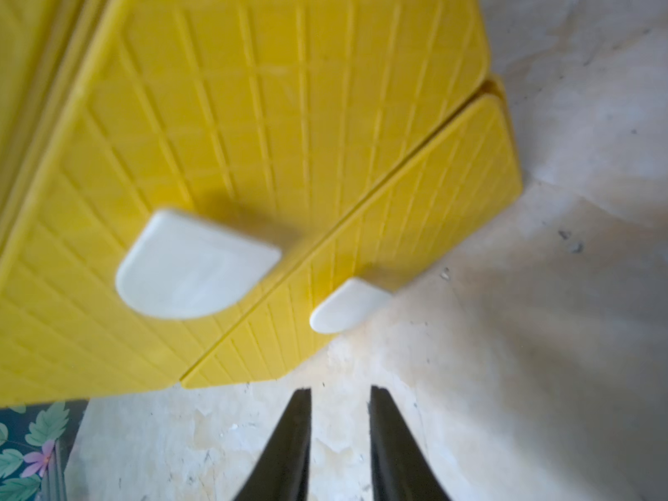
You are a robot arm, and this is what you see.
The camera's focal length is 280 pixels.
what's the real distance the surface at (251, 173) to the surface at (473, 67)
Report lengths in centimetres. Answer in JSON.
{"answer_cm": 5.9}
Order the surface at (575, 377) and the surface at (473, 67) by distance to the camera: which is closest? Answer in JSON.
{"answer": "surface at (473, 67)"}
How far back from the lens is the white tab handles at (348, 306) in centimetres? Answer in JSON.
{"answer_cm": 13.1}
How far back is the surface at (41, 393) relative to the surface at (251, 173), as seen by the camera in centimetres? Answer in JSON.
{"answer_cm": 3.5}
